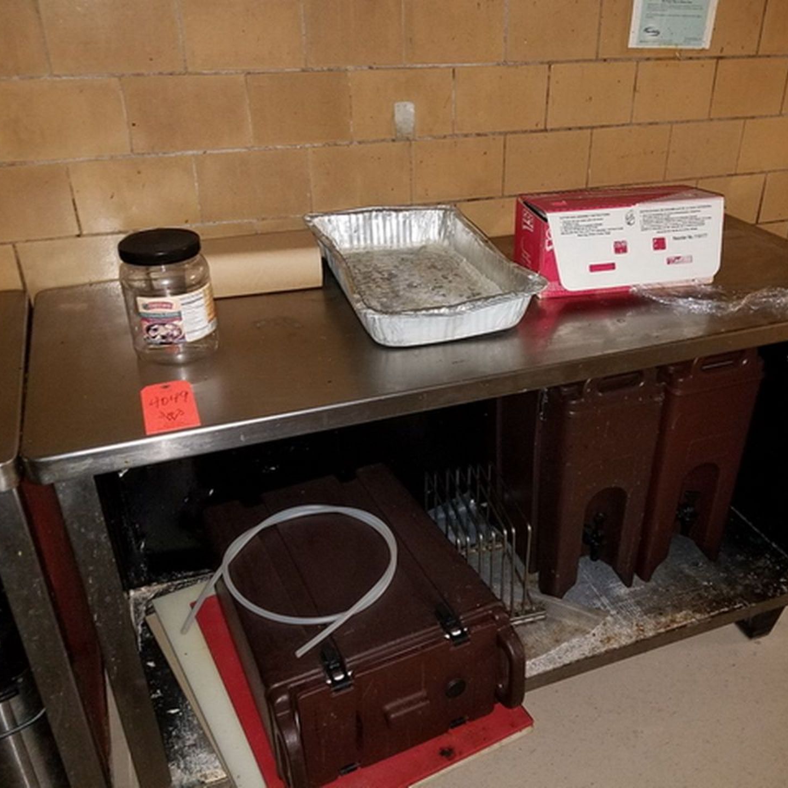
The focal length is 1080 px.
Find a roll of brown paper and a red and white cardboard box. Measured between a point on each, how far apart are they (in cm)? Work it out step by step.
Roll of brown paper: at (264, 262), depth ≈ 206.9 cm
Red and white cardboard box: at (620, 238), depth ≈ 209.3 cm
Offset across the image ≈ 68.9 cm
Depth offset = 209.3 - 206.9 = 2.4 cm
Distance = √(offset across the image² + depth offset²) = √(68.9² + 2.4²) = 68.9 cm
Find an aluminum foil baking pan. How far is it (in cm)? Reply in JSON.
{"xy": [422, 274], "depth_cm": 213.8}
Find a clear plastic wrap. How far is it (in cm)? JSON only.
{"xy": [726, 297], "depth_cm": 215.2}
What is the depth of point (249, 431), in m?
1.72
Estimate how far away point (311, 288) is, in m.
2.13
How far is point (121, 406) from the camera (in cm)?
173.1
